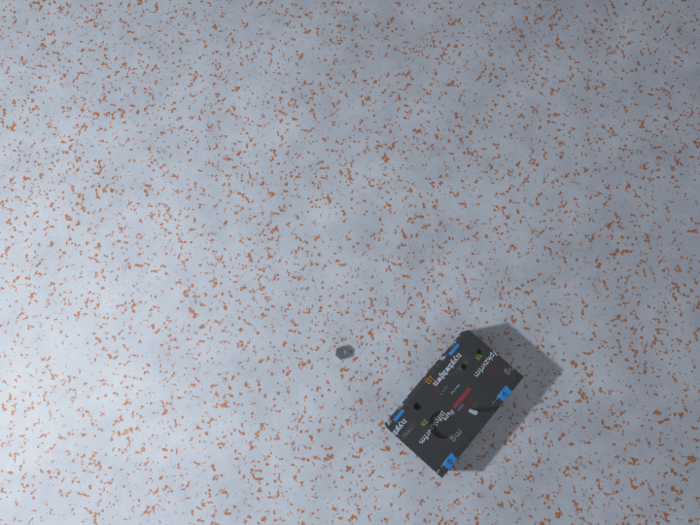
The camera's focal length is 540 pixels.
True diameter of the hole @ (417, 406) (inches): 0.3
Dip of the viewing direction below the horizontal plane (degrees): 79
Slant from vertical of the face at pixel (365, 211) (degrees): 90
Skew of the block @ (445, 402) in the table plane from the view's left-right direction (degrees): 49
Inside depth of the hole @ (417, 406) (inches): 0.6
